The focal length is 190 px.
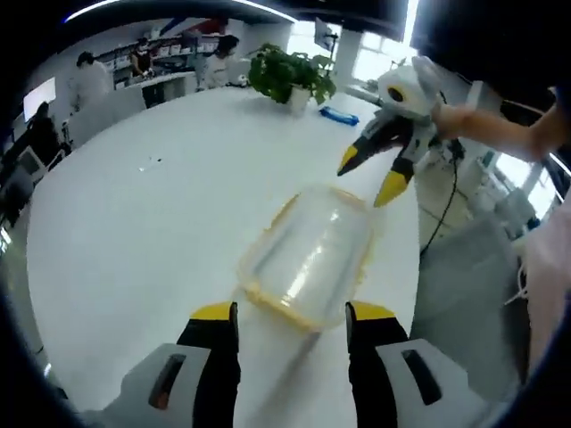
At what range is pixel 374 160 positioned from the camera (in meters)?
0.532

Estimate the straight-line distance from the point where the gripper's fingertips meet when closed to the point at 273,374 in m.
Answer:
0.124

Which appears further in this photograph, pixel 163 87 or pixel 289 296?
pixel 163 87

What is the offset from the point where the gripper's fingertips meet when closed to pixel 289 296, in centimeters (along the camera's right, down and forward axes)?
(0.0, 5.1, 9.4)

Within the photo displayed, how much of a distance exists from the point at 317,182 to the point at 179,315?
1.122 feet

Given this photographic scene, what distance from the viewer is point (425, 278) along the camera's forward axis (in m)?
0.307

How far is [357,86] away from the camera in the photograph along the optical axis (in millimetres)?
3427

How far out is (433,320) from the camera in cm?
24.6

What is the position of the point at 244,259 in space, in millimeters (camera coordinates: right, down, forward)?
(-61, 58, 237)

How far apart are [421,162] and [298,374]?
11.09 inches

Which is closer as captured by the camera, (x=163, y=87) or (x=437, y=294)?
(x=437, y=294)

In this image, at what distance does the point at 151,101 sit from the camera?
2.274m

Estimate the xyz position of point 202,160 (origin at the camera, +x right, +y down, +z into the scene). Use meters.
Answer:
(-0.200, -0.122, 0.379)

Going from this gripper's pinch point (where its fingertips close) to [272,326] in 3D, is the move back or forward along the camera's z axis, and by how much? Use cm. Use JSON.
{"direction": "forward", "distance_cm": 6.4}

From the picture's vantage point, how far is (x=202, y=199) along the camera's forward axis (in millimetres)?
300

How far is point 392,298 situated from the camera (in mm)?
235

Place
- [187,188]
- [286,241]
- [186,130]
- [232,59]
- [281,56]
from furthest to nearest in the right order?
[232,59]
[281,56]
[186,130]
[187,188]
[286,241]

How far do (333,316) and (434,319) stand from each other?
239 mm

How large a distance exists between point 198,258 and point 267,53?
74.5cm

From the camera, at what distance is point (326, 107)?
0.796 meters

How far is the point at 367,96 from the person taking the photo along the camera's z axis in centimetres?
300.1

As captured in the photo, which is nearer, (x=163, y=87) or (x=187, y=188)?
(x=187, y=188)

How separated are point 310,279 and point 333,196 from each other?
18.5 cm

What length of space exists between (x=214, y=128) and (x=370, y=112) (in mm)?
1126

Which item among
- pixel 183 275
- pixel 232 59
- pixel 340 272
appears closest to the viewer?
pixel 183 275

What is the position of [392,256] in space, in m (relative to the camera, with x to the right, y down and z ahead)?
(0.175, 0.073, 0.291)

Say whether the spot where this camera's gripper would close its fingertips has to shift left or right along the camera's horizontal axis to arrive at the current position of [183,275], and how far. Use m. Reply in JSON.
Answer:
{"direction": "left", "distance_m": 0.136}
